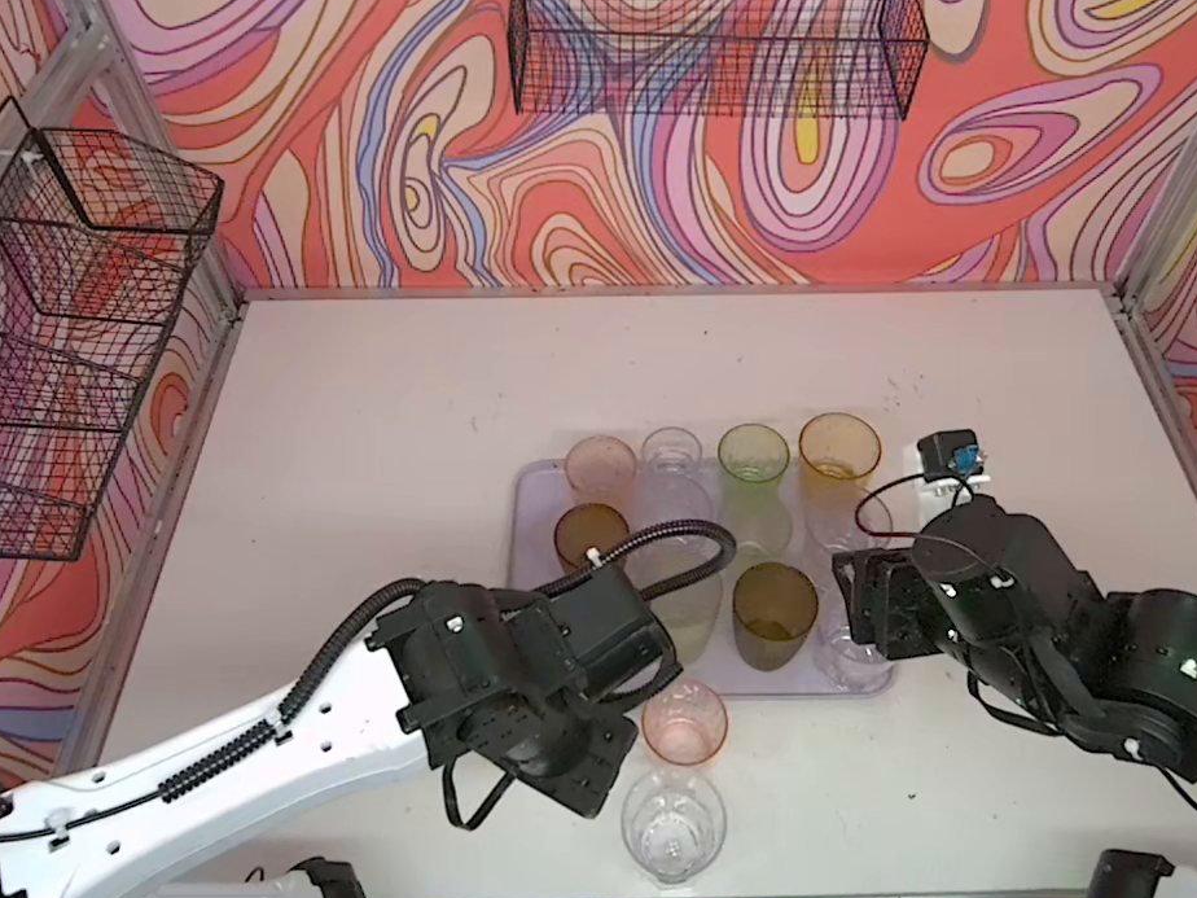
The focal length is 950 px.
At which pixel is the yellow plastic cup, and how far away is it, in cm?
(834, 446), 102.5 cm
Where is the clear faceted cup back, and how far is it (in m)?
(867, 671), 0.854 m
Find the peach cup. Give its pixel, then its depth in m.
(601, 468), 1.013 m
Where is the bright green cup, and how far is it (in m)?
(753, 456), 1.036 m
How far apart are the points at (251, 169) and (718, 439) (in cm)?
63.6
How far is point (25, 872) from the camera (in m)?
0.40
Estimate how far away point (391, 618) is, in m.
0.49
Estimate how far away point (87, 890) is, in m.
0.41
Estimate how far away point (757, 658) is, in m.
0.90
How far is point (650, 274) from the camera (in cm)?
125.9
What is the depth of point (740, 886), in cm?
79.6
